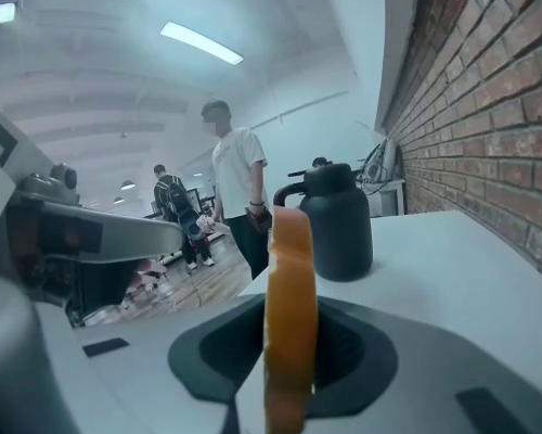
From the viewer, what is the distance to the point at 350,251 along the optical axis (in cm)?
25.8

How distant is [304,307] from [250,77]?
3.89 metres

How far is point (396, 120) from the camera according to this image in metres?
1.09

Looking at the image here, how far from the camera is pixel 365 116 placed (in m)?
2.00

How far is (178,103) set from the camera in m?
3.05

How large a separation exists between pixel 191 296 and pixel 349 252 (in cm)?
224.8

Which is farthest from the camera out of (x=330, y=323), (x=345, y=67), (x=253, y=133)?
(x=345, y=67)

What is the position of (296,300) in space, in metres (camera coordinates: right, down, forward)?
(0.013, 0.044, 0.080)

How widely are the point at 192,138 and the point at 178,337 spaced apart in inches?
184.16

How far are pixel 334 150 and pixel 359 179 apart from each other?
1.14 metres

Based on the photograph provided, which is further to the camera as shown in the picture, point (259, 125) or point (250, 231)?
point (259, 125)

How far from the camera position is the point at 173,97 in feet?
9.13

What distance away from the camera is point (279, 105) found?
265.4cm

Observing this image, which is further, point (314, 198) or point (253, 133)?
point (253, 133)

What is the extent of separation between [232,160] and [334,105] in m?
2.19

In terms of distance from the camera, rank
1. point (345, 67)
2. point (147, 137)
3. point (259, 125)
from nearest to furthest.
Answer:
1. point (345, 67)
2. point (259, 125)
3. point (147, 137)

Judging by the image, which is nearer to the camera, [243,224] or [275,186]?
[243,224]

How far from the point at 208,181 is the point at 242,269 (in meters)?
2.74

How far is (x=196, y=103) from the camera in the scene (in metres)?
3.40

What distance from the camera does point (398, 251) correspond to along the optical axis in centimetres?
31.5

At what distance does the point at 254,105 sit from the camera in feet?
9.46

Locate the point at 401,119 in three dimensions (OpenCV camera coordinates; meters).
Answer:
(0.992, -0.768, 0.922)

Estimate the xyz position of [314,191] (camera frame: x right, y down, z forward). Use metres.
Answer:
(0.075, -0.044, 0.272)
